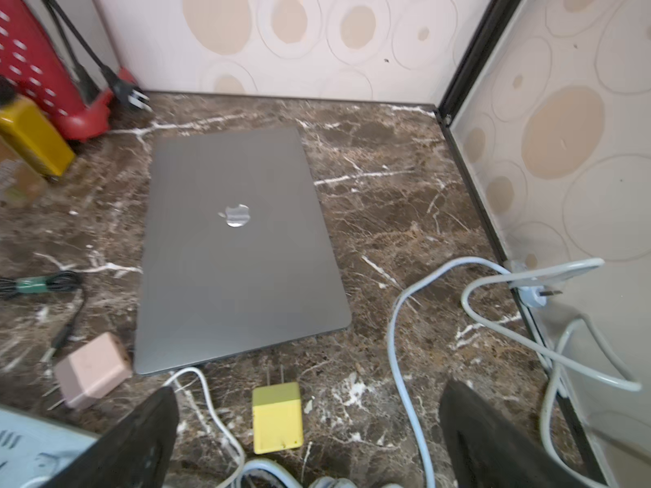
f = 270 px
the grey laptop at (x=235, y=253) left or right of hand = Left.
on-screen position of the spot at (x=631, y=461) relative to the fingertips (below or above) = Below.
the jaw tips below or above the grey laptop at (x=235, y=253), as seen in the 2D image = Below.
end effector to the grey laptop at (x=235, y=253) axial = 8in.
